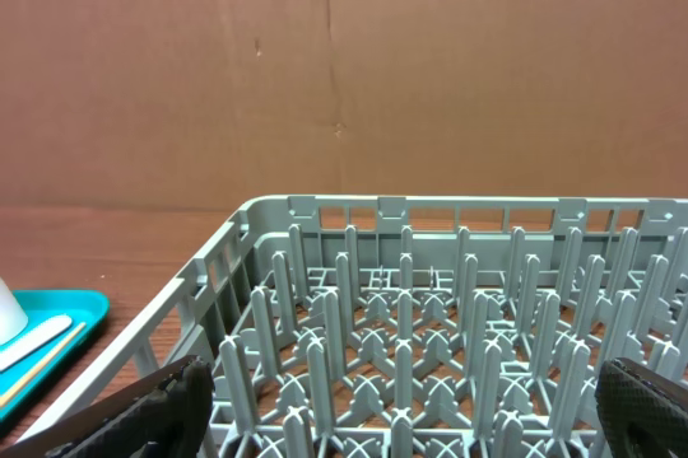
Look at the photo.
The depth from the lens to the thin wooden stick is 0.342 meters.
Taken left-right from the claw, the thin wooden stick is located 0.302 meters to the left.
